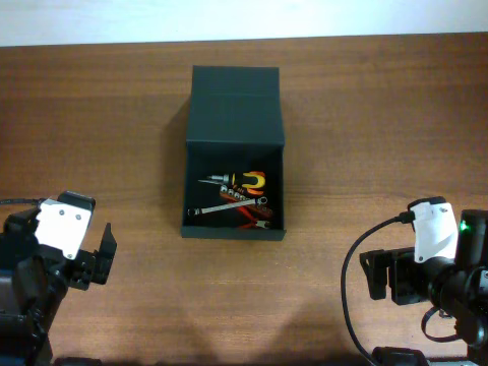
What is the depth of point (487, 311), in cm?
43.3
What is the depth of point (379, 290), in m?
0.614
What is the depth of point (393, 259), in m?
0.583
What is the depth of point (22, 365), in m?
0.436
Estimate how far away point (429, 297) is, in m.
0.556
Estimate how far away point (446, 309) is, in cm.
52.7
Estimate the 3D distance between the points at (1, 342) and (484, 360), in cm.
46.1
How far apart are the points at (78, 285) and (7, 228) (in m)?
0.116
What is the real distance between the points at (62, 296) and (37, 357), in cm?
10.6
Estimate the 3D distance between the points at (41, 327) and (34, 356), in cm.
5.0
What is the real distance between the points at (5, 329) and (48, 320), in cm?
4.7
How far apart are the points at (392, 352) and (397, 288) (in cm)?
17.6
